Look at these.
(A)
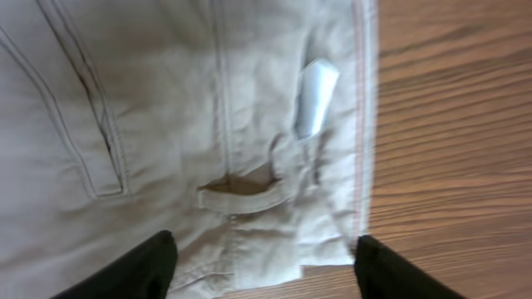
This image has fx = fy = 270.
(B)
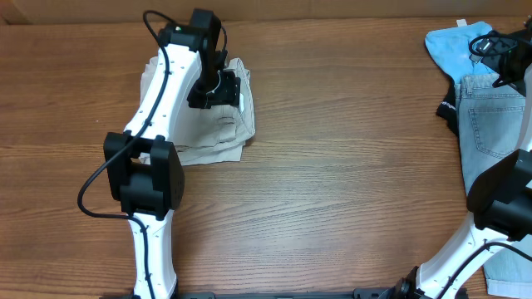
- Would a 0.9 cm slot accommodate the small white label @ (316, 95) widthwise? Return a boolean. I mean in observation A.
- False
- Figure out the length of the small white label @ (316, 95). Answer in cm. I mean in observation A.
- Approximately 5.4 cm
